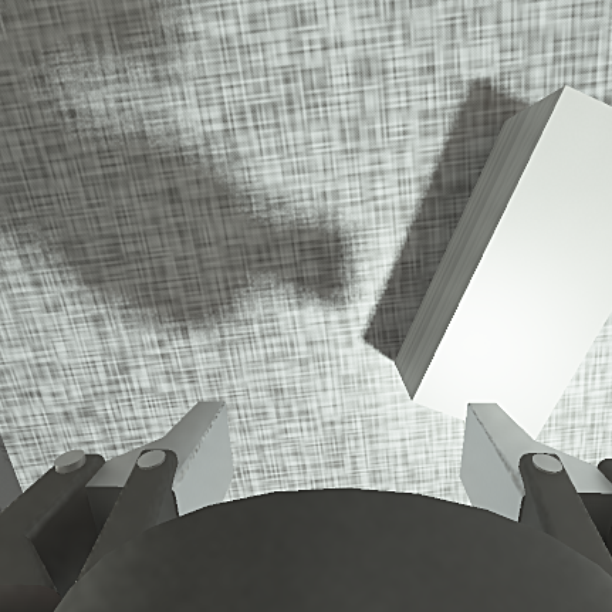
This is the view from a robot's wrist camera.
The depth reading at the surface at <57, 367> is 18.2 centimetres.
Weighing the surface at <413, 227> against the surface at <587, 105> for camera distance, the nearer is the surface at <587, 105>.
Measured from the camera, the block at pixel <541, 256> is 11.7 centimetres away.
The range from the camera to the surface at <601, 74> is 13.7 centimetres.
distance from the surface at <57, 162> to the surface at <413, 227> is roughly 15.4 centimetres
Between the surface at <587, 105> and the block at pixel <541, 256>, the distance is 4.7 centimetres.
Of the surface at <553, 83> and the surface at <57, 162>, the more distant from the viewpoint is the surface at <57, 162>.
